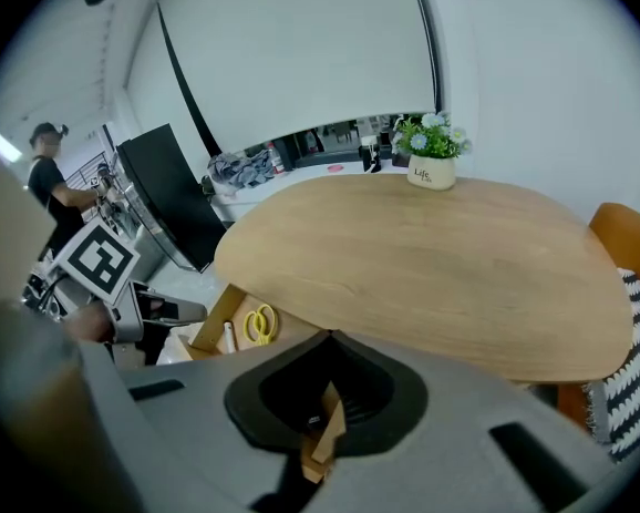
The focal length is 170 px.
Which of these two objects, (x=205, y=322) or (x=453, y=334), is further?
(x=205, y=322)

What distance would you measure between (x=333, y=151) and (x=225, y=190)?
81.1cm

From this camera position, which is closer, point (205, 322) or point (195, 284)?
point (205, 322)

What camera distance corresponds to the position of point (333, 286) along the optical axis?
23.4 cm

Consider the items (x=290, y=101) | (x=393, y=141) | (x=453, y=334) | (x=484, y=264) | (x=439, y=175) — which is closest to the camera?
(x=453, y=334)

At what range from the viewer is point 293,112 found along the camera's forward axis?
730 mm

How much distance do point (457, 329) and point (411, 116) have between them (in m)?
0.793

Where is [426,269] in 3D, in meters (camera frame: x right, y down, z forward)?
(0.148, 0.020, 0.207)

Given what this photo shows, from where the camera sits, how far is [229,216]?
4.660 feet

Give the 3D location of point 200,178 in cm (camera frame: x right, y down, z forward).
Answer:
(-120.5, -75.8, 139.7)

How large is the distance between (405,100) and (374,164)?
0.301 m

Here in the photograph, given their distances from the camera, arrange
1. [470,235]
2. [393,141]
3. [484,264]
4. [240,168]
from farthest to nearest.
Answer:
1. [240,168]
2. [393,141]
3. [470,235]
4. [484,264]

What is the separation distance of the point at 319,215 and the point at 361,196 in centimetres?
12.2

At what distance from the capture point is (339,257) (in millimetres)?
271

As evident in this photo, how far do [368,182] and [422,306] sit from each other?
15.88 inches

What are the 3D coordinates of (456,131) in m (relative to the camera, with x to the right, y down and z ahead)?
(0.263, -0.242, 0.215)

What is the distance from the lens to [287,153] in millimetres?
977

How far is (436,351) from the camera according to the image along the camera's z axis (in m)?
0.136

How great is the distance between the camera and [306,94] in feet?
2.053

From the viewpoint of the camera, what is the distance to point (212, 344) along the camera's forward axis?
0.348 meters

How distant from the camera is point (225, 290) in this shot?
0.367m

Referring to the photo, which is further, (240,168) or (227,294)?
(240,168)

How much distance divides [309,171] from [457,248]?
94.5cm
